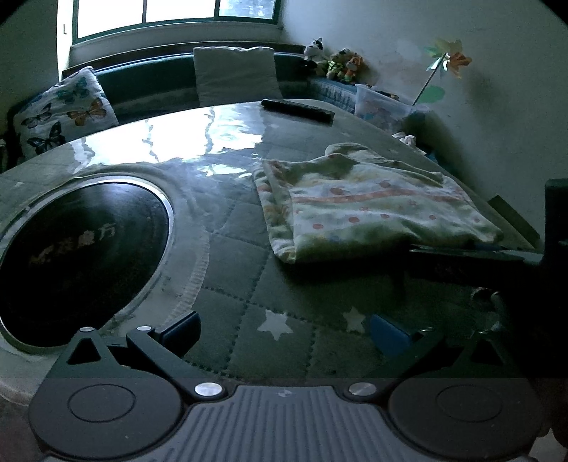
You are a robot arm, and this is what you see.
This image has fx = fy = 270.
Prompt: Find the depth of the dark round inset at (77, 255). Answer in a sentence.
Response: Relative to the camera, the dark round inset at (77, 255) sits at a depth of 7.7 inches.

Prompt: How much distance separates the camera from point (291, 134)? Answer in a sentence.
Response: Looking through the camera, point (291, 134) is about 16.9 inches away.

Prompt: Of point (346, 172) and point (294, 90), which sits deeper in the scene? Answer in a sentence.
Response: Out of point (346, 172) and point (294, 90), the one further from the camera is point (294, 90).

